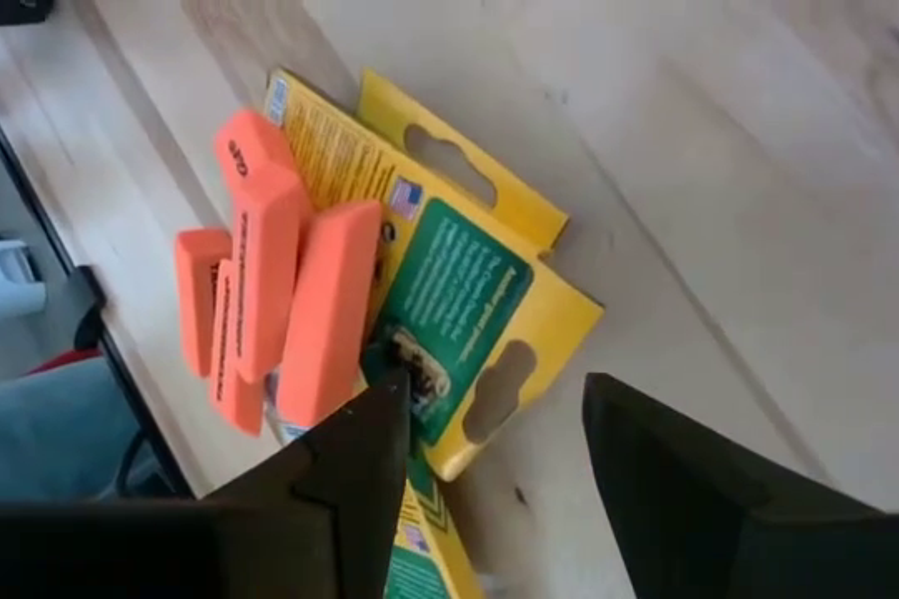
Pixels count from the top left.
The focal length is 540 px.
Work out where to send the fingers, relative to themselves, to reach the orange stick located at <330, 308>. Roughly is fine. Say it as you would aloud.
Four centimetres left, one centimetre up and three centimetres forward.
